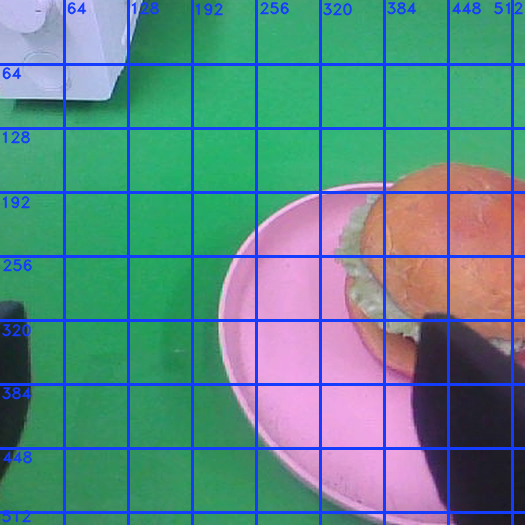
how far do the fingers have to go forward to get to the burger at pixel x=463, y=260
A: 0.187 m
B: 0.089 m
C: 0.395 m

A

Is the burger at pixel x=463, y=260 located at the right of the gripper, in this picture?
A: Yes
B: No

A

